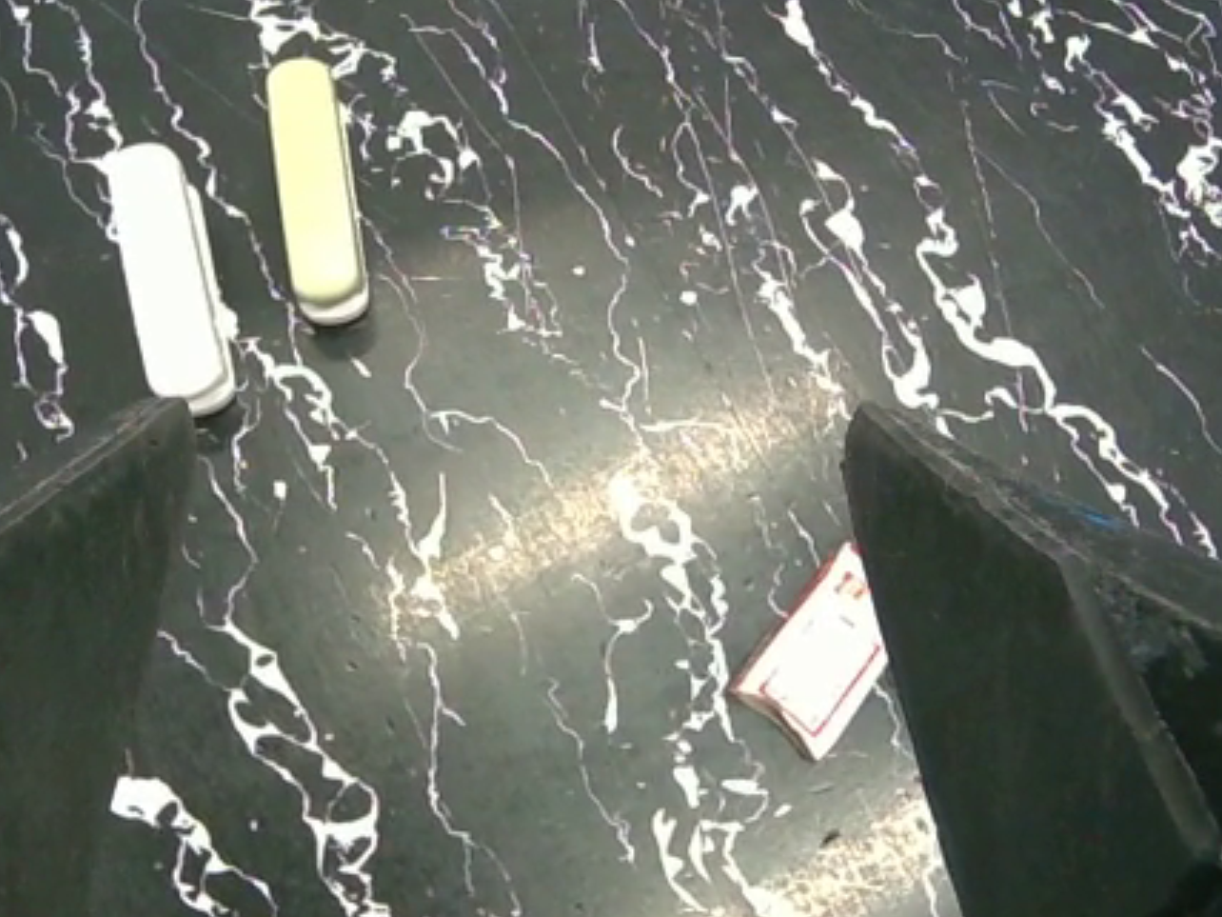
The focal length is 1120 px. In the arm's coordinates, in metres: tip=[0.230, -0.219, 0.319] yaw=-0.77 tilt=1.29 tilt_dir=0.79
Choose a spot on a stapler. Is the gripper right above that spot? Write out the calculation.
Stapler: pixel (169, 278)
Spot straight below the gripper: (481, 663)
Offset right in the image ≈ -0.125 m
Offset up in the image ≈ 0.136 m
Image right, in the arm's axes = (cos(yaw), sin(yaw)) = (cos(-0.77), sin(-0.77)) = (0.718, -0.696)
Image up, in the arm's axes = (-sin(yaw), cos(yaw)) = (0.696, 0.718)
Move = offset right * image right + offset up * image up = -0.125 * (0.718, -0.696) + 0.136 * (0.696, 0.718) = (0.005, 0.185) m
Goal = tip + move = (0.230, -0.219) + (0.005, 0.185) = (0.235, -0.034) m
Length of the move = sqrt(0.005^2 + 0.185^2) = 0.185 m
Lined up (within 0.02 m)? 0.185 >= 0.02, so no
